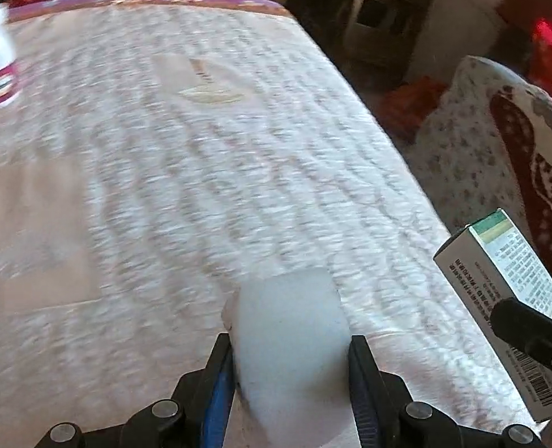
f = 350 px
what depth is the point at <243, 157> at
[centimeters]
Around 29.5cm.
Can you see whether the point at <355, 89> or the point at <307, 123> is farther from the camera?
The point at <355, 89>, by depth.
How far away from the viewer does the point at <29, 203> sit in centimeters?
Around 21.2cm.
Depth reading at the point at <249, 328> in centimeters?
It's roughly 9.8cm from the lens.
Could you estimate how far the point at <259, 119> is from the camera in centimeters?
Looks like 33.7cm.
From the point at <355, 89>, how far is the point at <249, 328> in centimeters?
It comes to 149.6cm.
